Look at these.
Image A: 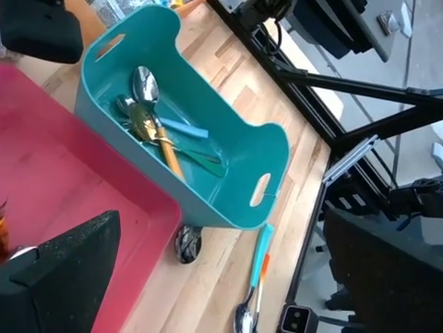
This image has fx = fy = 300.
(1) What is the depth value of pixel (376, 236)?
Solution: Approximately 8.6 centimeters
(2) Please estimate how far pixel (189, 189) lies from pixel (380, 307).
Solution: Approximately 24.7 centimeters
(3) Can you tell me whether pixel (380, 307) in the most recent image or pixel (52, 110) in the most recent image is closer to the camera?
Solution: Pixel (380, 307) in the most recent image
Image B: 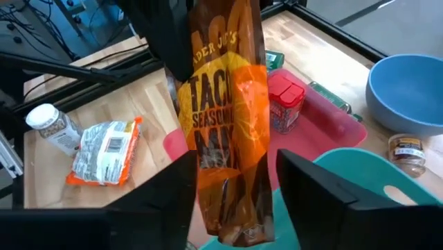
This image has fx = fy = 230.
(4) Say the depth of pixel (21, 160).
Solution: Approximately 44.9 centimeters
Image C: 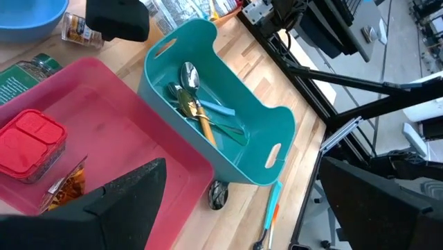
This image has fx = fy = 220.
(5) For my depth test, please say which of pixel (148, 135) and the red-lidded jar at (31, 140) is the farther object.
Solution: Pixel (148, 135)
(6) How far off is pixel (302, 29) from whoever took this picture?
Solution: Approximately 170.5 centimeters
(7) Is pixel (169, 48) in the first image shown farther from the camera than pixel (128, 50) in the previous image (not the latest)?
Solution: No
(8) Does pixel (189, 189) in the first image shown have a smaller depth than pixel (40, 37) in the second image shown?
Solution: Yes
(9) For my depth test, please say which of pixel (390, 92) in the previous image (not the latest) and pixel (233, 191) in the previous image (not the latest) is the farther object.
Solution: Pixel (390, 92) in the previous image (not the latest)
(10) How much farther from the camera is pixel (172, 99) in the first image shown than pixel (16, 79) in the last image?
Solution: 20.5 centimeters
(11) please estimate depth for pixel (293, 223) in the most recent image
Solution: Approximately 51.9 centimeters
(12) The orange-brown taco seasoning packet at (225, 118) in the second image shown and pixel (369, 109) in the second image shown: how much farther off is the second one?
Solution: Approximately 27.1 centimeters
